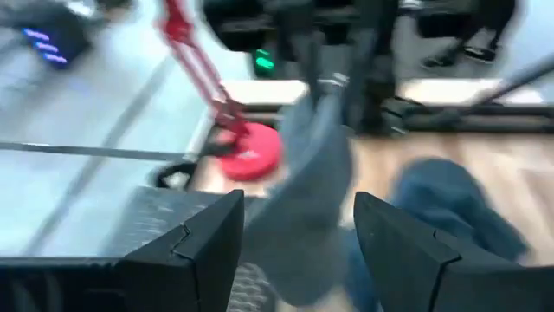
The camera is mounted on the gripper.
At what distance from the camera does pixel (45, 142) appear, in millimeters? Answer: Approximately 2186 mm.
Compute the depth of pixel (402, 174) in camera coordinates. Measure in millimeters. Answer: The camera is 463 mm from pixel (402, 174).
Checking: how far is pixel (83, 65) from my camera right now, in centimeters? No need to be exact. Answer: The depth is 296 cm.
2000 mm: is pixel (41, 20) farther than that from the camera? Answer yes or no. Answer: Yes.
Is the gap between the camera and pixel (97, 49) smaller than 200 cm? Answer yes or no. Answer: No.
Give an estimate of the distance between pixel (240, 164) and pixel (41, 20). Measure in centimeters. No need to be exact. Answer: My estimate is 312 cm.
